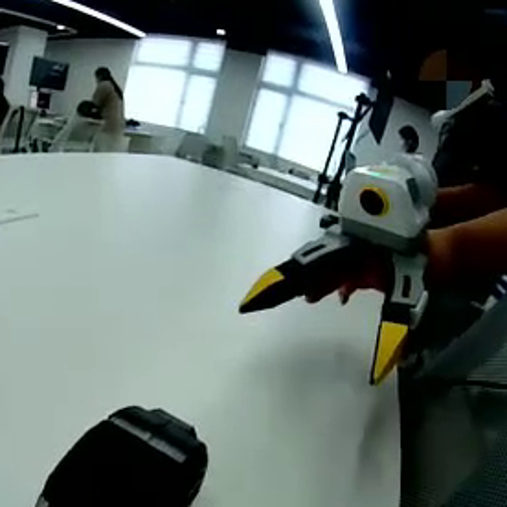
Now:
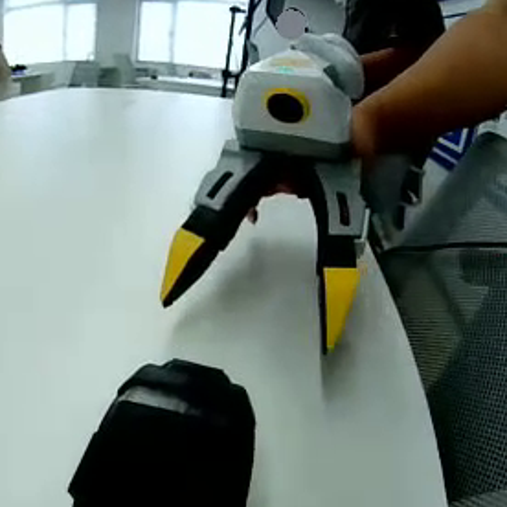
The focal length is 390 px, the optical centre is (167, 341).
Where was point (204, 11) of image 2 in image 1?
[315, 111]
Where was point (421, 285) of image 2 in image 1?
[432, 421]
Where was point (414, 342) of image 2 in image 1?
[412, 470]
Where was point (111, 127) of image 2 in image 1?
[206, 206]
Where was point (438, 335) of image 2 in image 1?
[434, 475]
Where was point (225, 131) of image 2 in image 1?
[303, 237]
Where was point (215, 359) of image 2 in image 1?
[218, 437]
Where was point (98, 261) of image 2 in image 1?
[147, 329]
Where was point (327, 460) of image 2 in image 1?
out of view
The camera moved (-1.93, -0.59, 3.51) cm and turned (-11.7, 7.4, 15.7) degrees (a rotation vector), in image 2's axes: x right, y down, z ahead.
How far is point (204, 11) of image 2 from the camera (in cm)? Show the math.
Same point in image 1: (315, 111)
Lens distortion: too large to triangulate
Depth by eye ≈ 393.6 cm
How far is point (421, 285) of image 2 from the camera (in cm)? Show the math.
Same point in image 1: (432, 421)
Lens distortion: too large to triangulate
Depth by eye ≈ 32.0 cm
